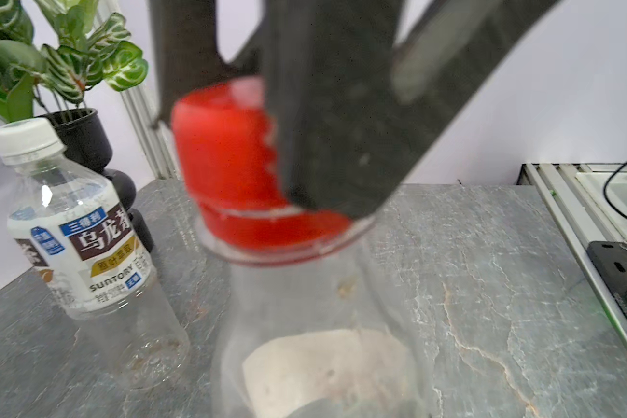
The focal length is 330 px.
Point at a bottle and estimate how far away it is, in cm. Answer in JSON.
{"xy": [69, 225], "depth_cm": 19.8}
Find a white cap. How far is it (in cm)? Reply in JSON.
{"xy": [24, 140], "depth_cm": 18.4}
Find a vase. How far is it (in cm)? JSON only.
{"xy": [79, 128], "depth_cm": 34.9}
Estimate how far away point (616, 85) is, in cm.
47.4
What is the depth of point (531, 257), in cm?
37.0
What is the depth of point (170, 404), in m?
0.275
